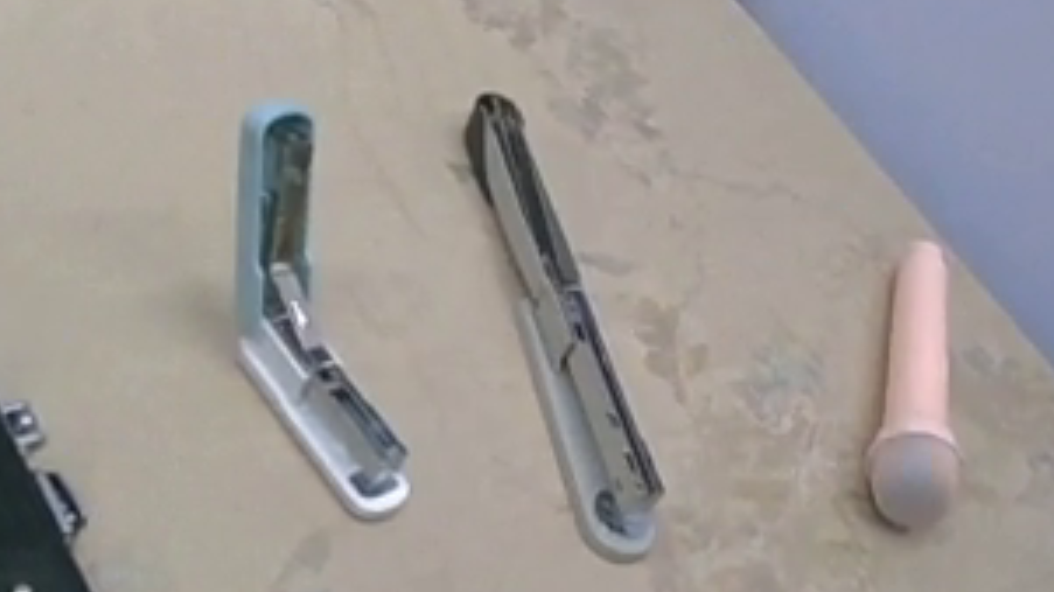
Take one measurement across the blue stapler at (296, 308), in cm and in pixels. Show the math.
Physical size ≈ 16.6 cm
Endpoints: (245, 125), (354, 517)
Size in pixels = √((354 - 245)² + (517 - 125)²) = 407 px
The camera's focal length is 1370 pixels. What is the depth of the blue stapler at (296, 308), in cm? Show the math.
Distance from the camera = focal length · physical size / size in pixels = 1370 · 16.6 / 407 = 55.9 cm
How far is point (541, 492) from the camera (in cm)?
63.4
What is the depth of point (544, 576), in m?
0.606
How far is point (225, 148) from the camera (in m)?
0.688
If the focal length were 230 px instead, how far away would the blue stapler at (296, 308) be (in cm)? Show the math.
Distance from the camera = focal length · physical size / size in pixels = 230 · 16.6 / 407 = 9.4 cm
